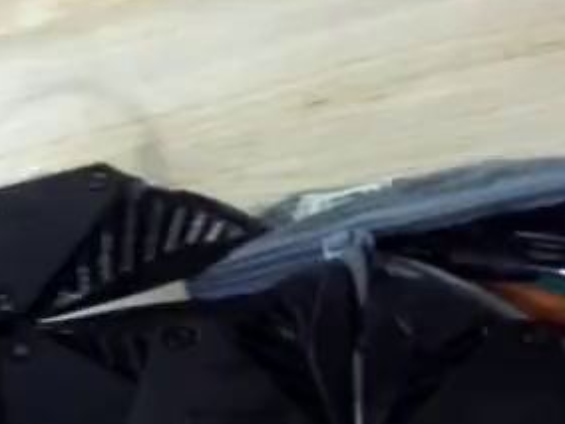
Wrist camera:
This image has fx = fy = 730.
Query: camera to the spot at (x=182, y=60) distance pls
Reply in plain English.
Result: The distance between the lens and the spot at (x=182, y=60) is 0.380 metres.
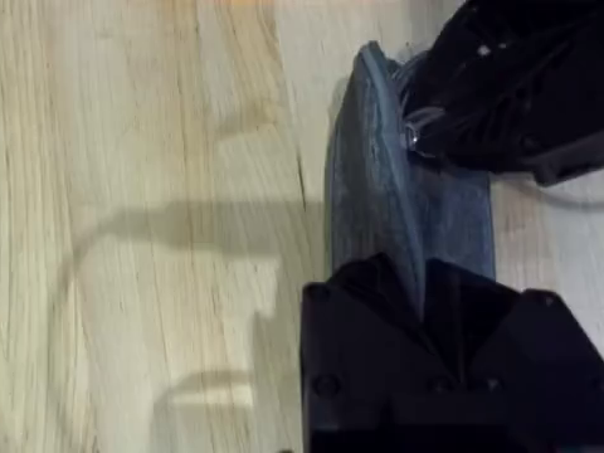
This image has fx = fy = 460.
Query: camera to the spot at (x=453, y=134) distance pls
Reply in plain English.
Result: The distance between the lens and the spot at (x=453, y=134) is 0.186 metres.
